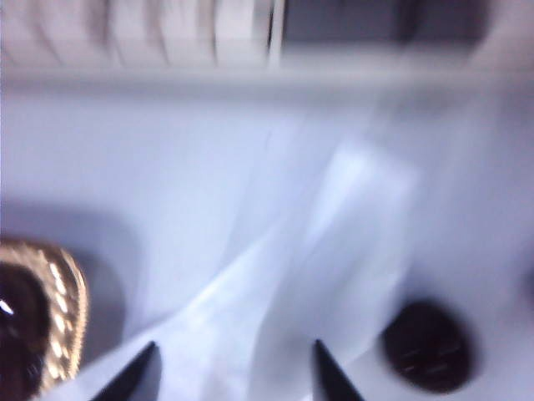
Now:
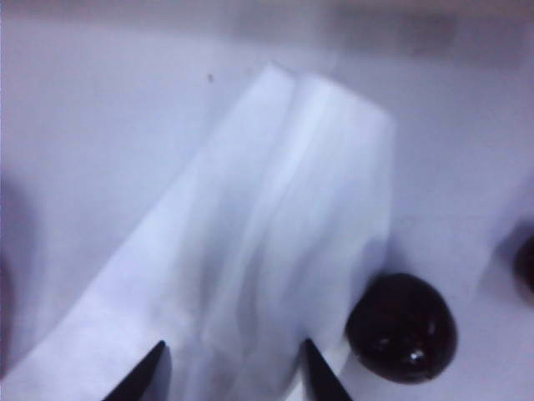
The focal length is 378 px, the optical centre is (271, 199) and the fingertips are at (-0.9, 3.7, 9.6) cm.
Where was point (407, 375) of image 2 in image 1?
[429, 384]
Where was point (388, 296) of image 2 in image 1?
[413, 317]
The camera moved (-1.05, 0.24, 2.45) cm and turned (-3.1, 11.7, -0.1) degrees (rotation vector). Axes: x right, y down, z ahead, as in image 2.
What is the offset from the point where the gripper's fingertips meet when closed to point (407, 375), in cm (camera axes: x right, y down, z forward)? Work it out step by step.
Match in image 1: (429, 384)
Lens distortion: small
Without the rotation = (429, 384) rotated by (3.1, -11.7, 0.1) degrees = (342, 349)
Disparity in x = 342 - 407 = -65 px
Pixels from centre = 342 - 271 = 71 px
Depth = (focal length * move right - pixels from centre * move ahead) / disparity = (378 * (-1.05) - 71 * 2.45) / (-65) = (-396.9 - 173.95) / (-65) = -570.85 / (-65) = 8.8 cm
Right of the camera = (x - centre x) * depth / focal length = (407 - 271) * 8.8 / 378 = 3.2 cm
Down from the camera = (y - centre y) * depth / focal length = (375 - 199) * 8.8 / 378 = 4.1 cm
Offset = (right, down, depth) - fingertips = (3.2, 4.1, 8.8) - (-0.9, 3.7, 9.6) = (4.1, 0.4, -0.8) cm
Between the fingers? maybe
